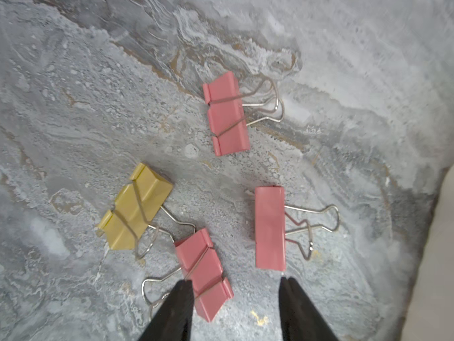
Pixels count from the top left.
Q: you're the gripper. is the pink clip at (202, 269) less than 2.7 cm from your fingertips?
A: No
Q: From the jaws, how far left or right is the yellow clip at (122, 224)?
A: Left by 7.1 cm
Q: How far should I advance the hand so its fingertips are level with the yellow clip at (122, 224)?
A: 4.6 cm
